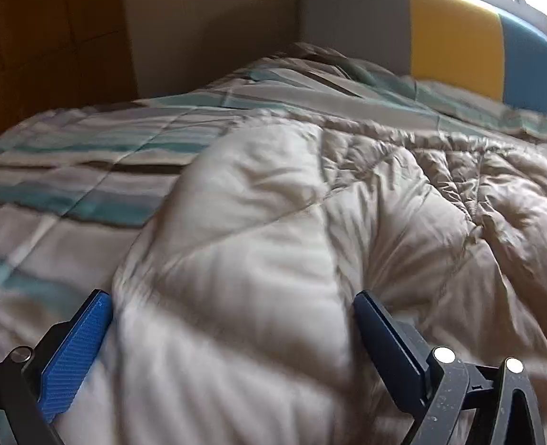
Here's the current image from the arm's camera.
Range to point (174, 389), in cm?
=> I'd estimate 8.5 centimeters.
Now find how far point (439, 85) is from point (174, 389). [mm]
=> I get 988 millimeters.
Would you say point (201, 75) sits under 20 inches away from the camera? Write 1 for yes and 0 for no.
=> 0
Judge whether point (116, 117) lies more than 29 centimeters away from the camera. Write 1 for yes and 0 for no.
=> 1
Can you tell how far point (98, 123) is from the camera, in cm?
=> About 42.0 centimeters from the camera.
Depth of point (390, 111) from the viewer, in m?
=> It's roughly 0.541 meters from the lens.
